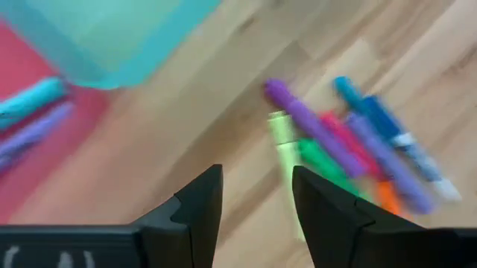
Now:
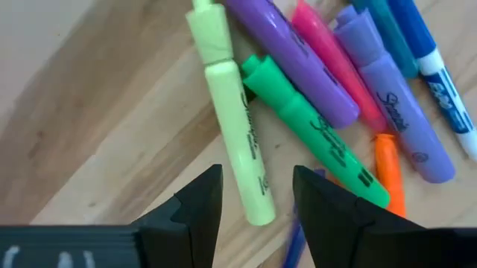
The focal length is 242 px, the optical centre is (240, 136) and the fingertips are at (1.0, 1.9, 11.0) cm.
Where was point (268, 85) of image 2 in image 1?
[313, 153]
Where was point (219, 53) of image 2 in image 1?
[285, 138]
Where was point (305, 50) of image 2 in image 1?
[331, 135]
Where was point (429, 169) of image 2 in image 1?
[415, 205]
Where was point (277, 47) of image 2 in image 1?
[315, 134]
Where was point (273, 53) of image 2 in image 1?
[314, 137]
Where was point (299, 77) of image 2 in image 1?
[328, 149]
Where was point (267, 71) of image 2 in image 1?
[311, 146]
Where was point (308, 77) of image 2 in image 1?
[333, 149]
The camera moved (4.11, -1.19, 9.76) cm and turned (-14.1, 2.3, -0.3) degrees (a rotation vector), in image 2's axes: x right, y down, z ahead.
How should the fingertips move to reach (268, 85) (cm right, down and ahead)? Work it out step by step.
Same point in image 1: (313, 153)
Lens distortion: small
Without the rotation = (313, 153) rotated by (14.1, -2.3, 0.3) degrees = (303, 93)
Shift in x = 303 − 268 = 35 px
Pixels from centre = 303 − 240 = 63 px
Depth = (focal length × move right − pixels from centre × move ahead) / shift = (242 × 4.11 − 63 × 9.76) / 35 = (994.62 − 614.88) / 35 = 379.74 / 35 = 10.8 cm
Right of the camera = (x − centre x) × depth / focal length = (268 − 240) × 10.8 / 242 = 1.2 cm
Down from the camera = (y − centre y) × depth / focal length = (85 − 136) × 10.8 / 242 = -2.3 cm
From the fingertips = (right, down, depth) − fingertips = (1.2, -2.3, 10.8) − (1.0, 1.9, 11.0) = (0.2, -4.2, -0.2) cm
Between the fingers? no
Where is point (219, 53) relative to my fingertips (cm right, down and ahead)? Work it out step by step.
Same point in image 1: (285, 138)
Lens distortion: small
Without the rotation = (285, 138) rotated by (14.1, -2.3, 0.3) degrees = (276, 78)
Shift in x = 276 − 219 = 57 px
Pixels from centre = 276 − 240 = 36 px
Depth = (focal length × move right − pixels from centre × move ahead) / shift = (242 × 4.11 − 36 × 9.76) / 57 = (994.62 − 351.36) / 57 = 643.26 / 57 = 11.3 cm
Right of the camera = (x − centre x) × depth / focal length = (219 − 240) × 11.3 / 242 = -1.0 cm
Down from the camera = (y − centre y) × depth / focal length = (53 − 136) × 11.3 / 242 = -3.9 cm
From the fingertips = (right, down, depth) − fingertips = (-1.0, -3.9, 11.3) − (1.0, 1.9, 11.0) = (-2.0, -5.8, 0.3) cm
Between the fingers? no
